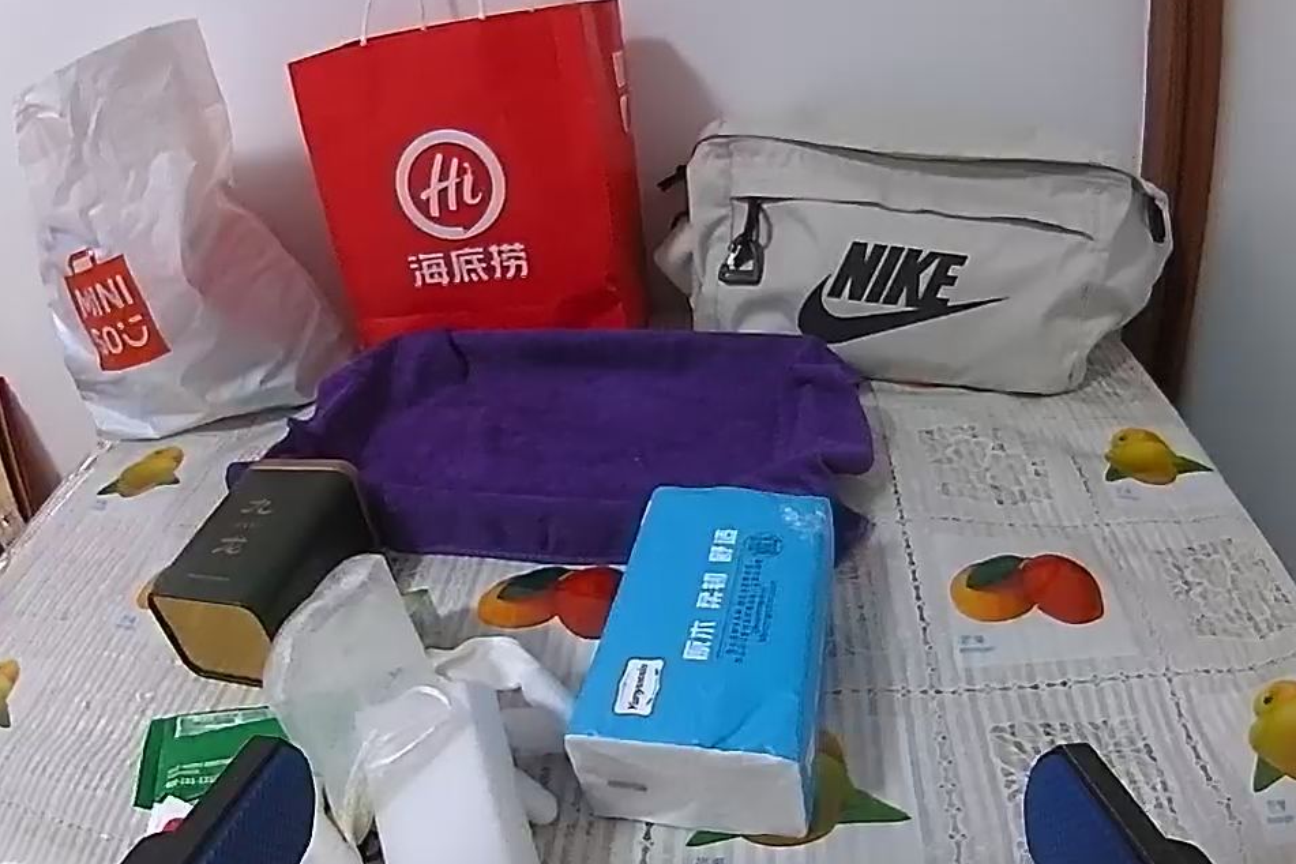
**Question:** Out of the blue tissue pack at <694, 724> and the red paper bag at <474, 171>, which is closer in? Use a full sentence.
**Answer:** Of the blue tissue pack at <694, 724> and the red paper bag at <474, 171>, the camera is closer to the blue tissue pack.

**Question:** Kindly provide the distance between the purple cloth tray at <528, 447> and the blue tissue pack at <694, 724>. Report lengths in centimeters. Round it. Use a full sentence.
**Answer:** The real-world distance between the purple cloth tray at <528, 447> and the blue tissue pack at <694, 724> is approximately 30 cm.

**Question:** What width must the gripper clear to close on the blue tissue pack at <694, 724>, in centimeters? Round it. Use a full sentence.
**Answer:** Measured across, the blue tissue pack at <694, 724> comes to 9 cm.

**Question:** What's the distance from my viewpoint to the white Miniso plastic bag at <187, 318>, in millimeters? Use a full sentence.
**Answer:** From the viewpoint of this photo, the white Miniso plastic bag at <187, 318> is 539 mm away.

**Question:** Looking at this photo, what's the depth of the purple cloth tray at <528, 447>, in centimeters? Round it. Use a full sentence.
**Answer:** The range from the camera to the purple cloth tray at <528, 447> is 55 cm.

